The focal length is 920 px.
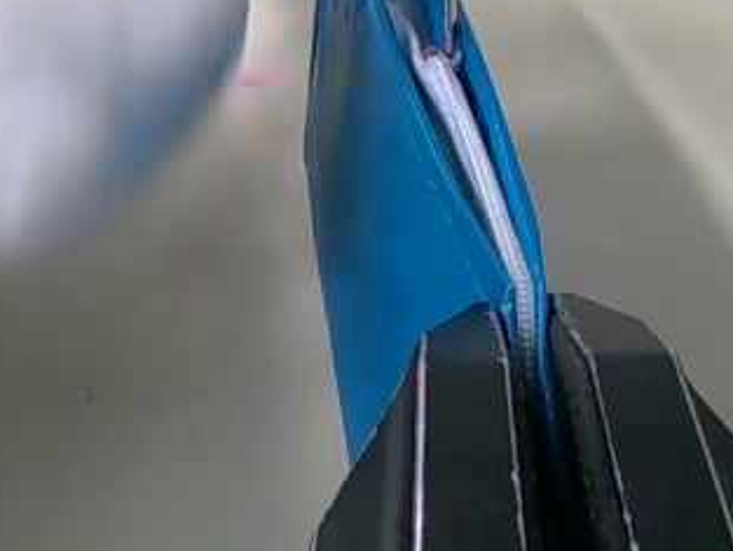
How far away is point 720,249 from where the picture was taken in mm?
202

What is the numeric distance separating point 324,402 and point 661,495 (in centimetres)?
13.1

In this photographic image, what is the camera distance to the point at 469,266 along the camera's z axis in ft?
0.333

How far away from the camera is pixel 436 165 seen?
0.114 metres

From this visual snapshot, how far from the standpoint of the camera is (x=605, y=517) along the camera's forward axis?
6.3 cm

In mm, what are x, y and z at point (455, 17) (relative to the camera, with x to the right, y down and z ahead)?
(13, -37, 130)

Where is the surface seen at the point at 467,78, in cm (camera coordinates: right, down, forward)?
(1.3, -2.6, 12.2)

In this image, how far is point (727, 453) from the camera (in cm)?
6.8

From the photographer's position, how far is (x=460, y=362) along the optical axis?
0.253 ft

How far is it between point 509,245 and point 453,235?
1.2 cm

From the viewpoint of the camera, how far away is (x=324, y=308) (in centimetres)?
20.7

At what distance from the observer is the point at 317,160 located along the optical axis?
0.214m

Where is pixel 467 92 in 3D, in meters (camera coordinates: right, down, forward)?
(0.013, -0.024, 0.120)

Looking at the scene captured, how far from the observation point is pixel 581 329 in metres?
0.081
